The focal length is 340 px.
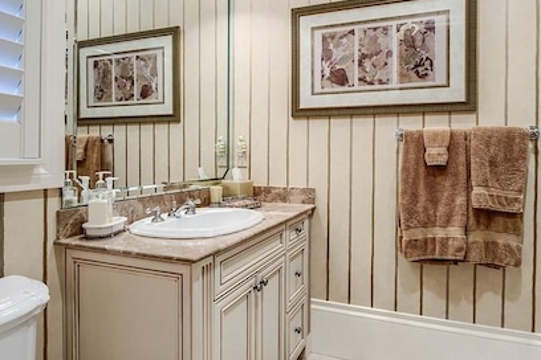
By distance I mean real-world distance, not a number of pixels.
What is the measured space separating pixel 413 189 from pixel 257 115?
1002 mm

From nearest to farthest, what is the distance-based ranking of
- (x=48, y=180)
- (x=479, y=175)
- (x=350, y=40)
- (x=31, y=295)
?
(x=31, y=295)
(x=48, y=180)
(x=479, y=175)
(x=350, y=40)

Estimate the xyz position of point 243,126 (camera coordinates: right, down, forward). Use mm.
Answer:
(-160, -344, 2132)

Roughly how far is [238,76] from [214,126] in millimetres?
367

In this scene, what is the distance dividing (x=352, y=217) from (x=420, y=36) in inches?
40.2

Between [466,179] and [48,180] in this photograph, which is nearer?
[48,180]

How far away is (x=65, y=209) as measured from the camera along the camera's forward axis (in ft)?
4.18

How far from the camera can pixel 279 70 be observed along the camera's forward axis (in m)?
1.99

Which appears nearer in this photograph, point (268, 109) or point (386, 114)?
point (386, 114)

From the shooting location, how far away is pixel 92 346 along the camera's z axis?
1258mm

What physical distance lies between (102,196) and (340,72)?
1294 millimetres

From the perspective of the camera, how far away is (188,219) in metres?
1.60

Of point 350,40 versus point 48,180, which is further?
point 350,40

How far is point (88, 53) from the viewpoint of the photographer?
52.8 inches

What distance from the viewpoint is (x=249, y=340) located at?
4.44 ft

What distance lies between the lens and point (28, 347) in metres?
0.93

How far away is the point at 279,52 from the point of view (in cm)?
199

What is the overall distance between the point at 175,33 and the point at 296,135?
836 millimetres

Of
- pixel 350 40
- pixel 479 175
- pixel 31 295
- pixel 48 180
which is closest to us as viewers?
pixel 31 295

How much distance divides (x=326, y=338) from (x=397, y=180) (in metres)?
0.97

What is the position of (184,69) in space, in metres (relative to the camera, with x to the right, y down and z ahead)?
(-0.45, -0.60, 1.82)

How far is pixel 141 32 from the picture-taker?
160cm

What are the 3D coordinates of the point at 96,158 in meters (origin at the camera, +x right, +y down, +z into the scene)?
(-0.68, -0.09, 1.41)
